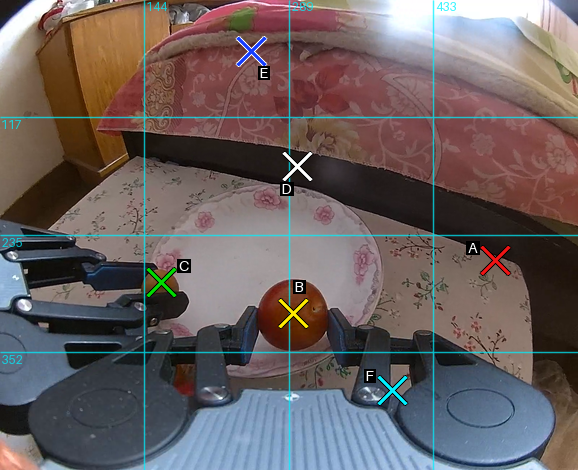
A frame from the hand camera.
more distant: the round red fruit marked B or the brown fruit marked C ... brown fruit
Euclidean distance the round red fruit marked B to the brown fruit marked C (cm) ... 8.8
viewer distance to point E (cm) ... 23.9
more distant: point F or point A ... point A
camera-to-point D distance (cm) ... 28.2
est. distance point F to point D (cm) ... 23.2
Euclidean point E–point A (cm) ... 34.4
